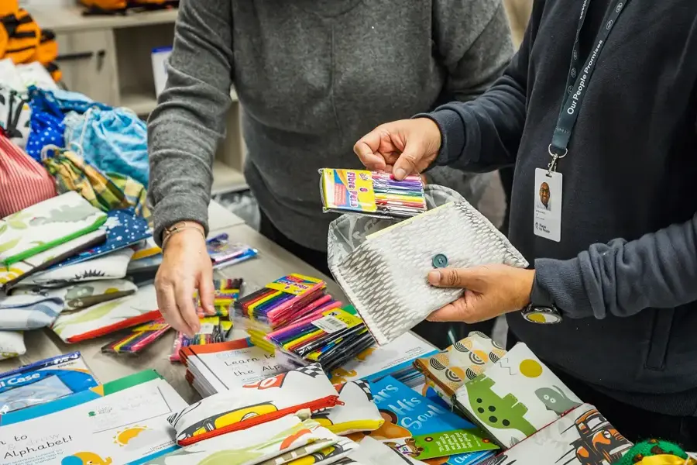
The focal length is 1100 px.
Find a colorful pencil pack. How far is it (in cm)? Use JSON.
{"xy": [372, 193], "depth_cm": 152.3}
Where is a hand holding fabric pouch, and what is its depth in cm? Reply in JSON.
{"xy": [410, 260], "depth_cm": 143.0}
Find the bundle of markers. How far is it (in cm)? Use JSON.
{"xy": [323, 338], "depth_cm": 163.7}
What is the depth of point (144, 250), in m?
2.029
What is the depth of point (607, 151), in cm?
146.5
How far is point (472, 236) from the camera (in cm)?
147.1
